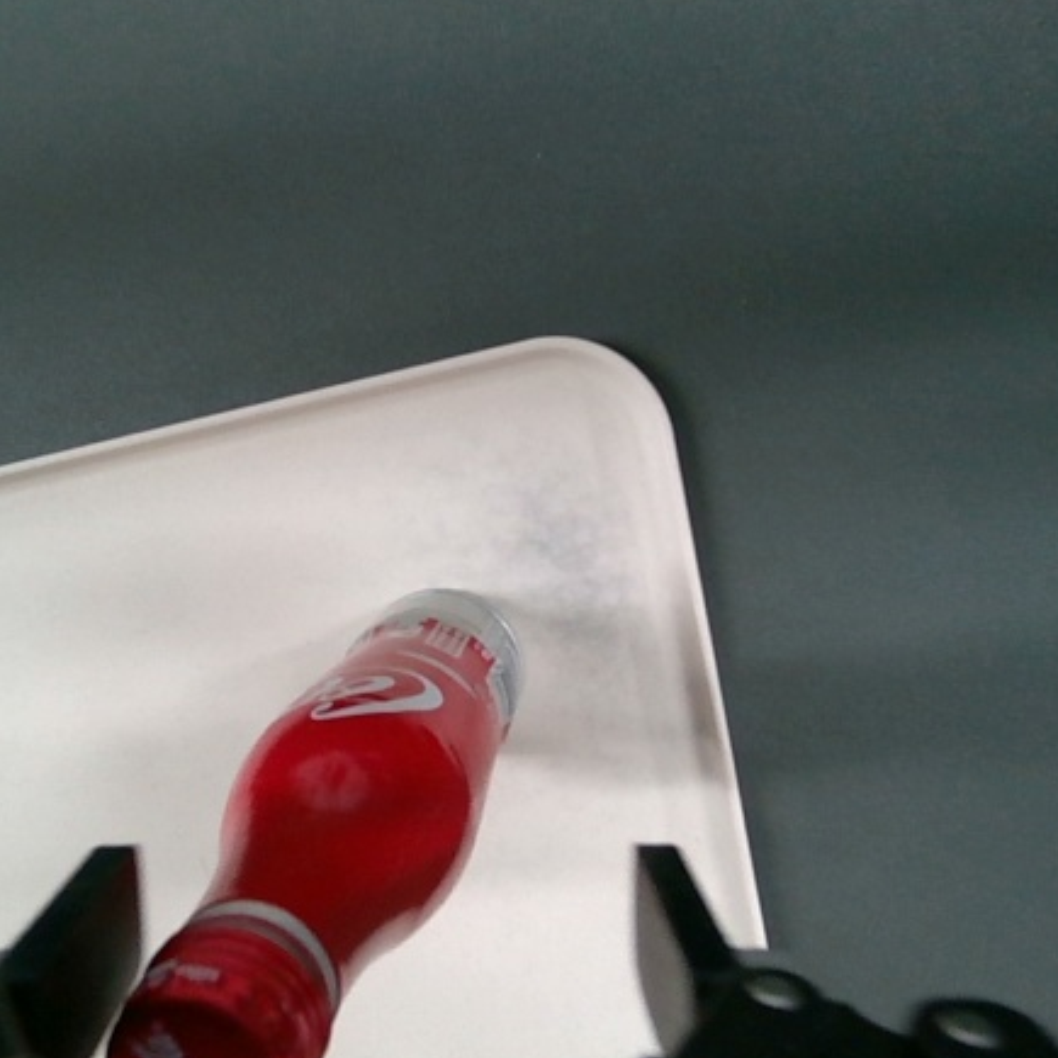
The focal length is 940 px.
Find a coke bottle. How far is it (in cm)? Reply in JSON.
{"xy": [361, 815], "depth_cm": 16.4}
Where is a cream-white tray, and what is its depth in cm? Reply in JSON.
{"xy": [13, 621], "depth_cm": 32.3}
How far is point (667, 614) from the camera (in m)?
0.287
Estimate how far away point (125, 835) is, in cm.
33.0
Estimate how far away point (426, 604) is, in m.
0.288
